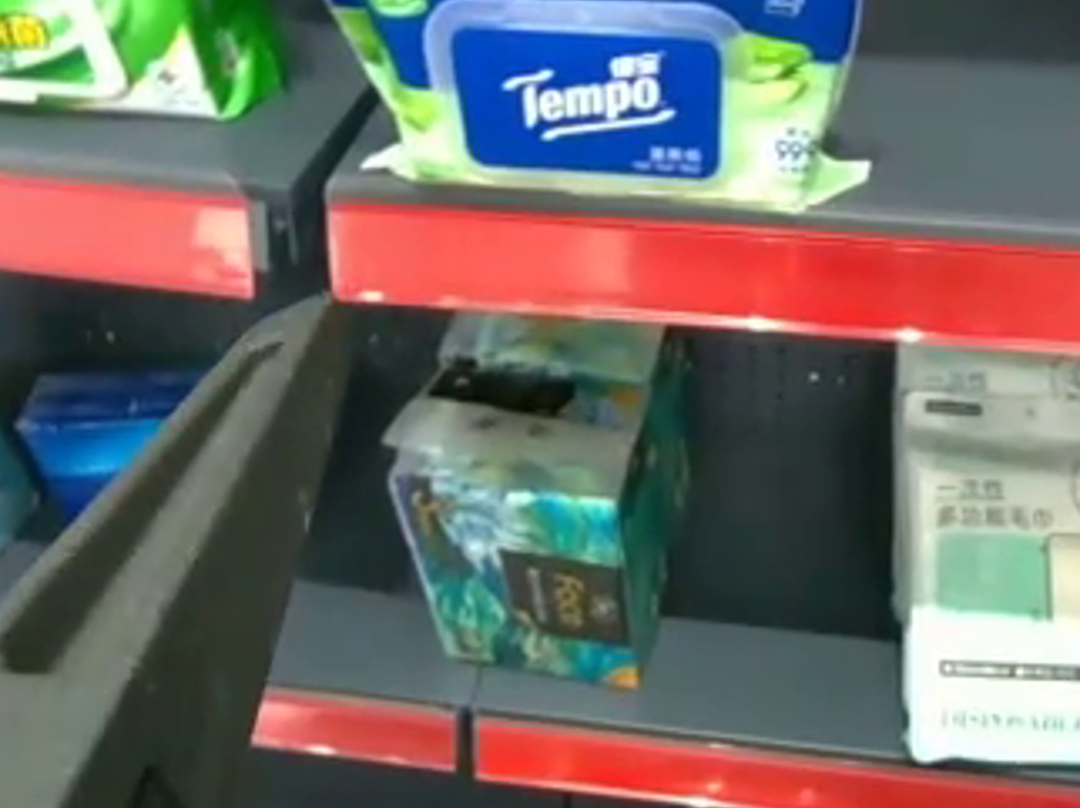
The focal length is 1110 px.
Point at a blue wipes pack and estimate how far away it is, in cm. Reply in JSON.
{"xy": [602, 51], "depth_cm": 37.9}
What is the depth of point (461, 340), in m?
0.681
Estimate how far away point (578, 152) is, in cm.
40.4
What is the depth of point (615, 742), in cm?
67.5
